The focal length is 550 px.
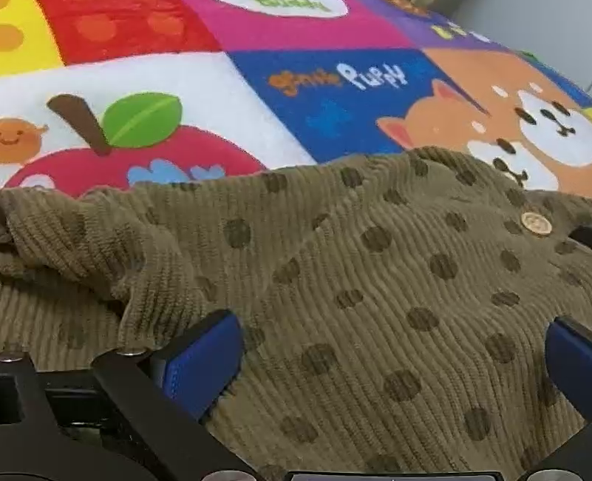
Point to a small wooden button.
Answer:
(535, 223)

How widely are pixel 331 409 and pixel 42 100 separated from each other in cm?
17.6

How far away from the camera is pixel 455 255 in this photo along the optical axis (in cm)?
16.1

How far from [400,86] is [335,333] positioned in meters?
0.257

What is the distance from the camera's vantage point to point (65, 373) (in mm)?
95

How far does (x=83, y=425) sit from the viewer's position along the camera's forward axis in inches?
3.56

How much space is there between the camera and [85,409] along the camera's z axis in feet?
0.296

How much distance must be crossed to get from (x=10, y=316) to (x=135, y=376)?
0.219ft

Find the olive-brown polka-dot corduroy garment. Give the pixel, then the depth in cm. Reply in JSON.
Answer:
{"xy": [359, 286], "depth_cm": 15.2}

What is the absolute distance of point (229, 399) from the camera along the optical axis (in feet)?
0.434

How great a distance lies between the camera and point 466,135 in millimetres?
348

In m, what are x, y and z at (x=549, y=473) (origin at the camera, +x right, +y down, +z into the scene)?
(0.031, 0.031, 0.061)

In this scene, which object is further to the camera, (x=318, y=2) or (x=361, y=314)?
(x=318, y=2)

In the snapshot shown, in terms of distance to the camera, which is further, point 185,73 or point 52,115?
point 185,73

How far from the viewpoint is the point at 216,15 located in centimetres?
32.1

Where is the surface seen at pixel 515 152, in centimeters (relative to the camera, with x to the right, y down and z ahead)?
(15.3, -6.1, 36.1)

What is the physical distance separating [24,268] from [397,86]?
282mm

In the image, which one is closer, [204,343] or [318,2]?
[204,343]

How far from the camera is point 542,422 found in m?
0.131
